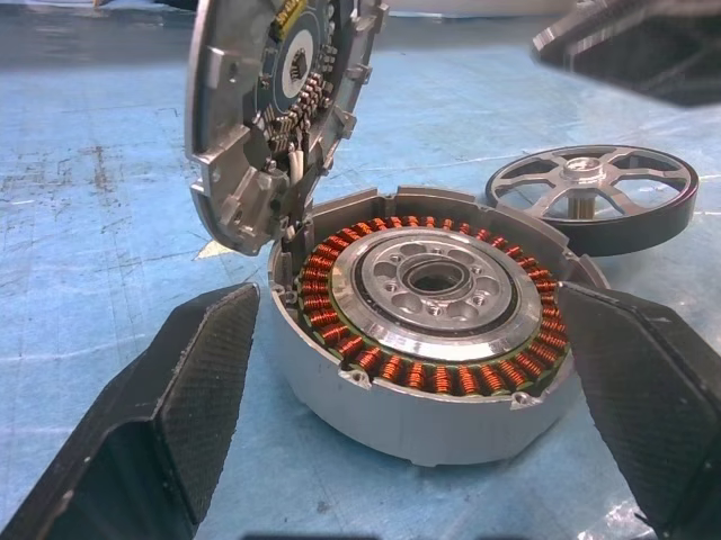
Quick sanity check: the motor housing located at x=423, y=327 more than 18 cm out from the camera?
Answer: no
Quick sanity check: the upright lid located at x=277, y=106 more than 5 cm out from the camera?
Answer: yes
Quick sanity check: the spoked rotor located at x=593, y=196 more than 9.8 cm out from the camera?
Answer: yes
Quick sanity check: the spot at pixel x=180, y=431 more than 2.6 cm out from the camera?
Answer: yes
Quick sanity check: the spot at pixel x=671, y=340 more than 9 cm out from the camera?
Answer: no
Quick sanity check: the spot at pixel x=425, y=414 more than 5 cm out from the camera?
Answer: yes
